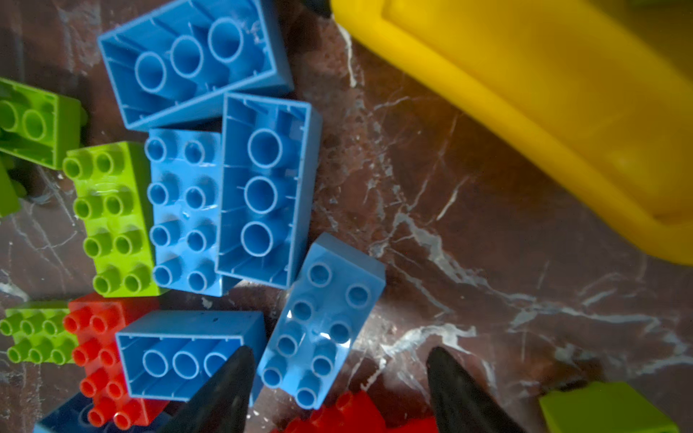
If a zoomed-in crop is centered on the lime green lego at pixel (605, 408) and I want it on the blue brick at pixel (340, 283) instead, which way do I slide the crop, right or left? left
Which way, left or right in the camera's view, would the lime green lego at pixel (605, 408) move if kicked on the side turned away from the blue brick at pixel (340, 283)? left
Which side of the yellow container at pixel (571, 74) do I nudge, left or right, so it ends up farther from the middle of the image? left
Which border of the image, right or left, is farther from the yellow container at pixel (571, 74)? left
